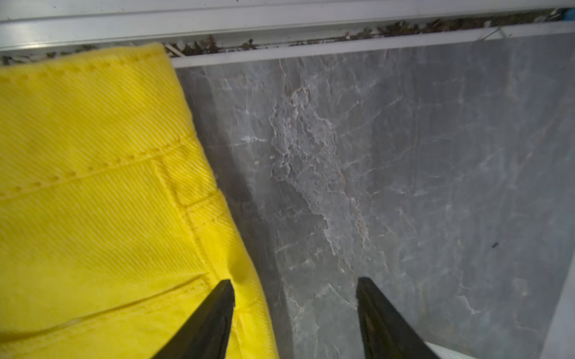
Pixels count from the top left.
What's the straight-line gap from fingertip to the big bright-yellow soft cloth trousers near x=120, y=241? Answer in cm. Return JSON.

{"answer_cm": 7.7}

